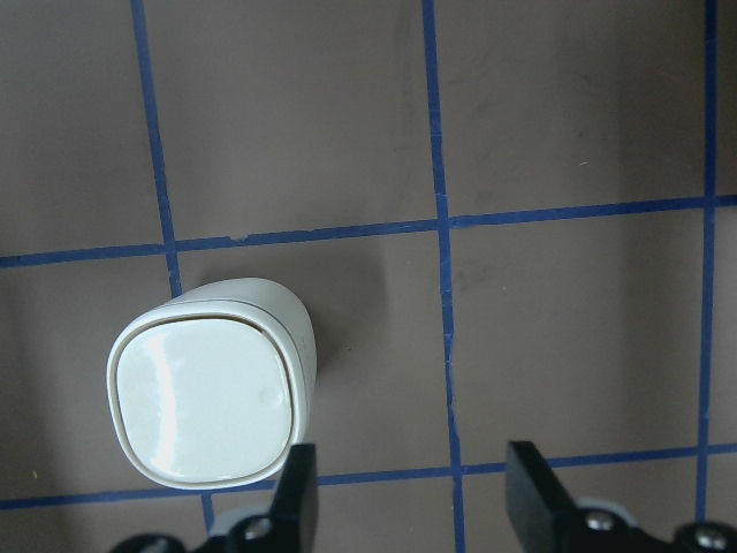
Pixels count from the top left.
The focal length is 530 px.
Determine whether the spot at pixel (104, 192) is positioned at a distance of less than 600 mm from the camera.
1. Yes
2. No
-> 1
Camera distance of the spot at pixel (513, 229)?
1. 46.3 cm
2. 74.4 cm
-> 1
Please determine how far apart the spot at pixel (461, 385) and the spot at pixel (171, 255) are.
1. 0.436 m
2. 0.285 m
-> 2
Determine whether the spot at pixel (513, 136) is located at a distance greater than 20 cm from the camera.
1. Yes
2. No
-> 1
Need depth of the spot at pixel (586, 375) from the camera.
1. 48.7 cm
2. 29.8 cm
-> 1
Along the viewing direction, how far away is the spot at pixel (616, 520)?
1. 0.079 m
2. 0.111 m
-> 2
